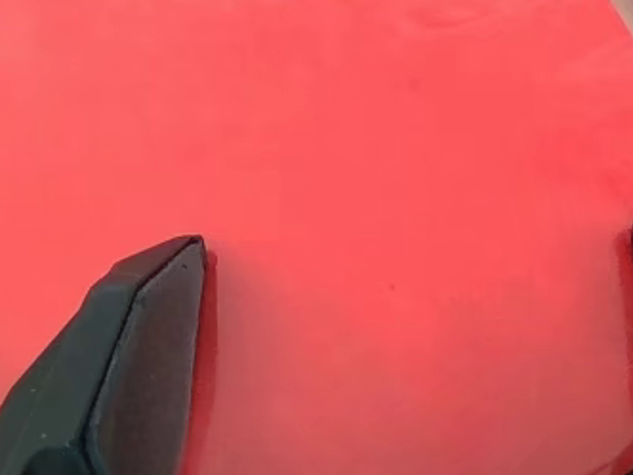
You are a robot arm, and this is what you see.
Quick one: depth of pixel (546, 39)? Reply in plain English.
Pixel (546, 39) sits 14.3 centimeters from the camera.
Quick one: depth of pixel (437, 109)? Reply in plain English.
Pixel (437, 109) sits 13.9 centimeters from the camera.
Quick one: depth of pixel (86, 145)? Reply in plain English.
Pixel (86, 145) sits 14.3 centimeters from the camera.
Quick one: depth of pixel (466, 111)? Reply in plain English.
Pixel (466, 111) sits 13.8 centimeters from the camera.
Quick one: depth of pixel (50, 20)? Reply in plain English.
Pixel (50, 20) sits 15.6 centimeters from the camera.
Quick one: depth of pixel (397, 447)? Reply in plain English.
Pixel (397, 447) sits 11.6 centimeters from the camera.
